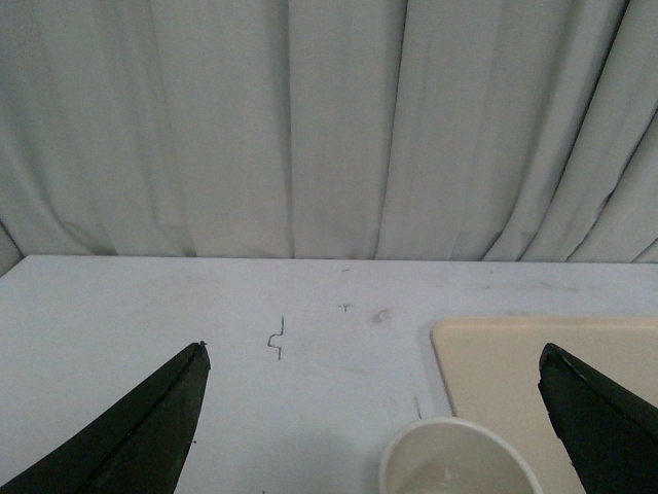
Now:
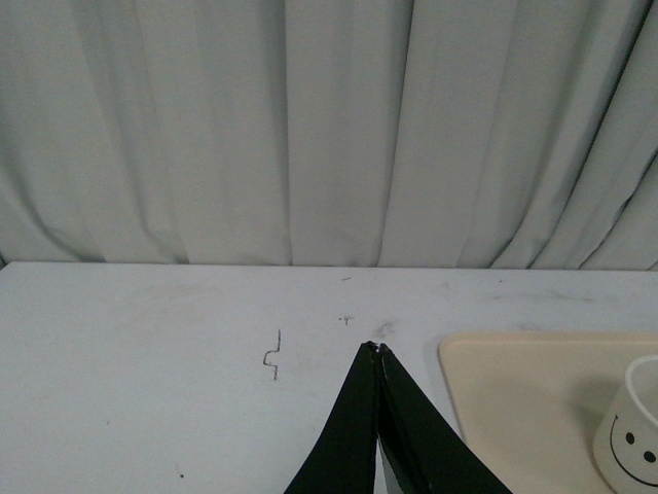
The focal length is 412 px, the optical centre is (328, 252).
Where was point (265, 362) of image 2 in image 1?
[270, 344]
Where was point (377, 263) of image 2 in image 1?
[375, 256]
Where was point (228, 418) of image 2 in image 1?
[236, 393]
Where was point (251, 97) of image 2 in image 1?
[257, 98]
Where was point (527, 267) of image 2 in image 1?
[517, 259]
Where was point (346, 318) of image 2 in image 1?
[346, 306]
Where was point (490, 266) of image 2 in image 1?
[482, 258]
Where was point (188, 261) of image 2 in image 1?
[196, 254]
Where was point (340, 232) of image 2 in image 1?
[340, 225]
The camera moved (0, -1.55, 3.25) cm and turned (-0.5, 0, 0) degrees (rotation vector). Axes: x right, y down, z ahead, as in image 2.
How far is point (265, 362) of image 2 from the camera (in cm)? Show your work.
In image 1: (270, 344)
Lens distortion: small
Without the rotation = (270, 344) rotated by (0.5, 0, 0) degrees = (270, 340)
Shift in y = 340 - 362 = -22 px
Pixels from centre = 340 - 252 = 88 px
Depth = (focal length · move down - pixels from centre · move ahead) / shift = (412 · (-1.55) - 88 · 3.25) / (-22) = (-638.6 - 286) / (-22) = -924.6 / (-22) = 42.0 cm
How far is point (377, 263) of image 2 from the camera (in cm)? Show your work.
In image 1: (375, 256)
Lens distortion: small
Without the rotation = (375, 256) rotated by (0.5, 0, 0) degrees = (375, 252)
Shift in y = 252 - 263 = -11 px
Pixels from centre = 252 - 252 = 0 px
Depth = (focal length · move down - pixels from centre · move ahead) / shift = (412 · (-1.55) - 0 · 3.25) / (-11) = (-638.6 - 0) / (-11) = -638.6 / (-11) = 58.1 cm
